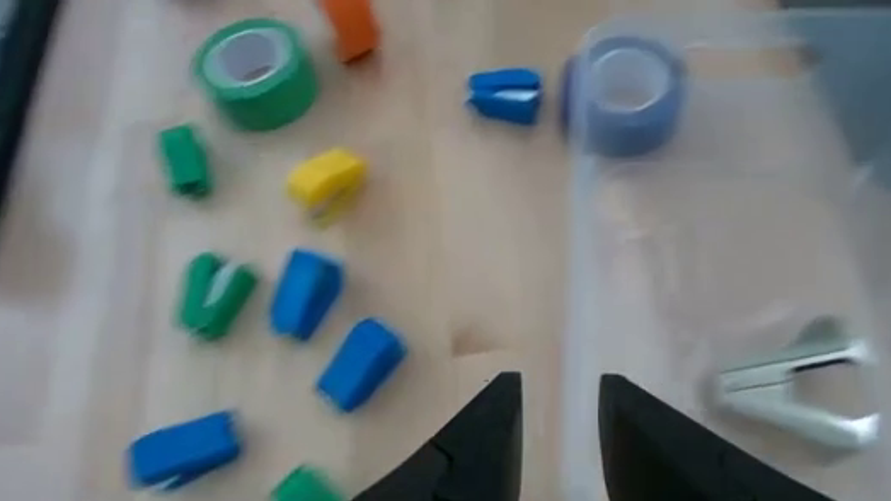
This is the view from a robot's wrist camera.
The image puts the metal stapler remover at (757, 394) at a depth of 8.5 inches.
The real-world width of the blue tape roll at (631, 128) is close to 2.4 inches.
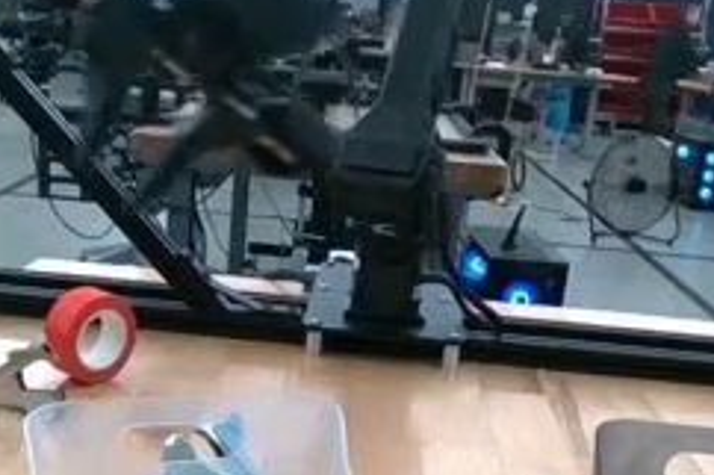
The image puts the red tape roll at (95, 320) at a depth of 27.1 inches.
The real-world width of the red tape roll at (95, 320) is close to 2.5 inches.
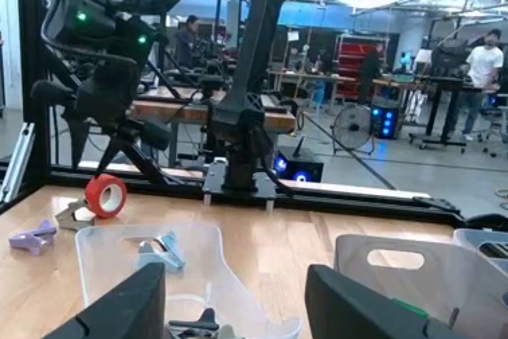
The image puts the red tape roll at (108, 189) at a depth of 26.4 inches.
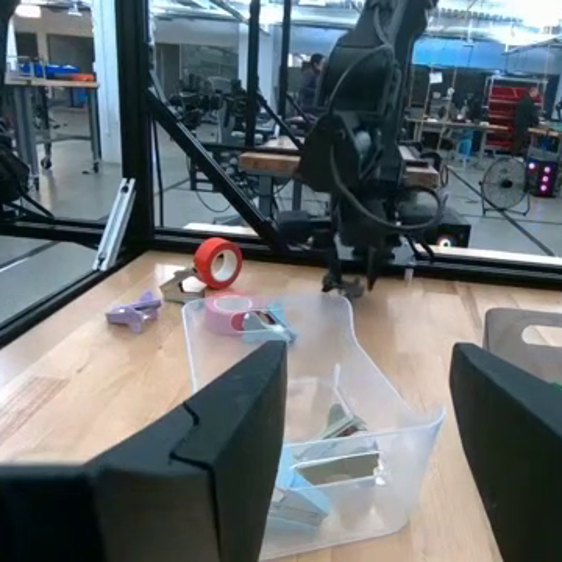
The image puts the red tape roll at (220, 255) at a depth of 27.2 inches.
